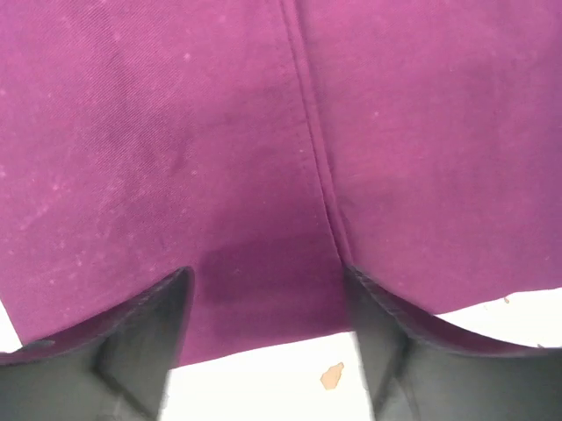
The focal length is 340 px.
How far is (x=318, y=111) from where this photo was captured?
5.84 inches

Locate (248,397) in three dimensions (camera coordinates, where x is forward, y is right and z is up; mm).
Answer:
(199, -23, -108)

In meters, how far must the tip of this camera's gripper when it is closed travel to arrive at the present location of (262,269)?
0.015

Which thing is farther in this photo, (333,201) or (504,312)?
(504,312)

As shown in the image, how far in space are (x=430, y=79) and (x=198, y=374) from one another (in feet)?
0.639

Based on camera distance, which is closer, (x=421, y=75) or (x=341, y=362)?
(x=421, y=75)

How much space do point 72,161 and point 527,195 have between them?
0.215m

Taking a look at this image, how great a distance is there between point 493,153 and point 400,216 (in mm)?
53

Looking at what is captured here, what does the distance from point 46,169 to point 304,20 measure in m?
0.128

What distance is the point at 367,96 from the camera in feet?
0.495

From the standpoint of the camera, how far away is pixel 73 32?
13.7cm

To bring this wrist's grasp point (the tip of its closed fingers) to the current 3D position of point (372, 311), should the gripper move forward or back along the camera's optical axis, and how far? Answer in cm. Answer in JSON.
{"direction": "back", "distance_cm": 5.0}

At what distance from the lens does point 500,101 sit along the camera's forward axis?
0.154 m

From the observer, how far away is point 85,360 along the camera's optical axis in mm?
65

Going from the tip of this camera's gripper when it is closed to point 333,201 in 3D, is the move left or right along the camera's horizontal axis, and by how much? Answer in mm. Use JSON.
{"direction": "right", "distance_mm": 30}

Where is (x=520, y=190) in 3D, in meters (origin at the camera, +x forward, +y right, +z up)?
(0.167, 0.115, 0.011)

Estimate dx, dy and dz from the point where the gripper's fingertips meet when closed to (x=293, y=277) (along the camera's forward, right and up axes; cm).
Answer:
(1.6, 1.2, -0.6)

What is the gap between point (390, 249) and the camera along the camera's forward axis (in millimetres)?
171

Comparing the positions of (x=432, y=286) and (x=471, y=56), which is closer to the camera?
(x=471, y=56)

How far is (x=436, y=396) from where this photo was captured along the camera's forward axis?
0.197 feet

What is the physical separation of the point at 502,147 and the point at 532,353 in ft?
0.483

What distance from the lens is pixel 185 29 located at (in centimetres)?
13.7

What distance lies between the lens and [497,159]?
0.531 ft

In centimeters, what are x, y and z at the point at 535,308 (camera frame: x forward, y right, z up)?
(18.9, 13.9, -5.3)

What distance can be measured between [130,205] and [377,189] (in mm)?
113
